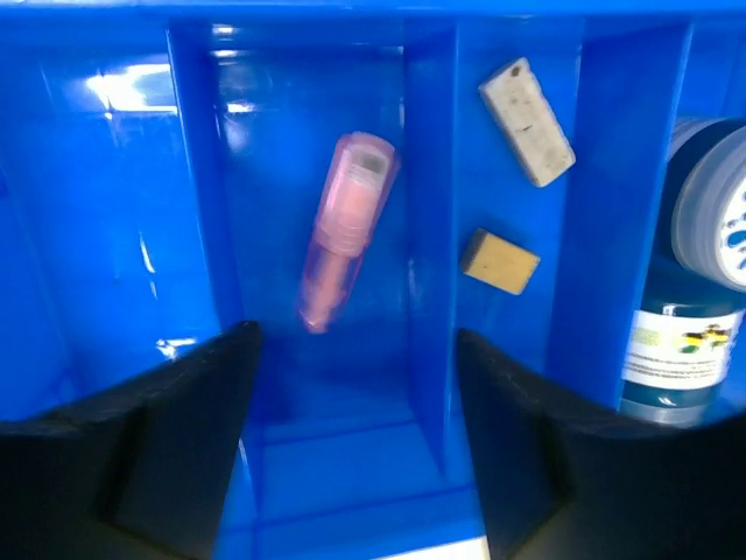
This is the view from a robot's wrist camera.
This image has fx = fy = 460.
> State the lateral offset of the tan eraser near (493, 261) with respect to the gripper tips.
My estimate is 0.063 m to the right.
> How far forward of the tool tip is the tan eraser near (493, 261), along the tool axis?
The tan eraser near (493, 261): 0.064 m.
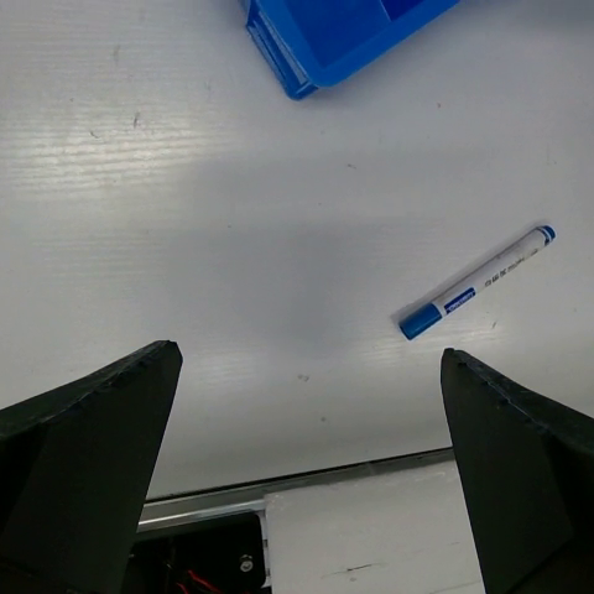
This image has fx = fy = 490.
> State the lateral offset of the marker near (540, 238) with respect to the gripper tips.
My estimate is 0.172 m to the right.
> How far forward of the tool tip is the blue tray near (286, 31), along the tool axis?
The blue tray: 0.169 m.
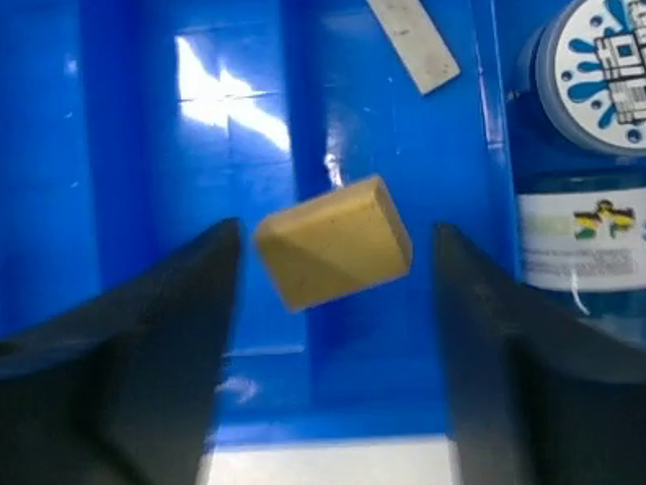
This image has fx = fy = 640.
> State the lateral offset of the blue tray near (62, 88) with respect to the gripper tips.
My estimate is 0.141 m to the left.
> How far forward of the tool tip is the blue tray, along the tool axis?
The blue tray: 0.144 m.
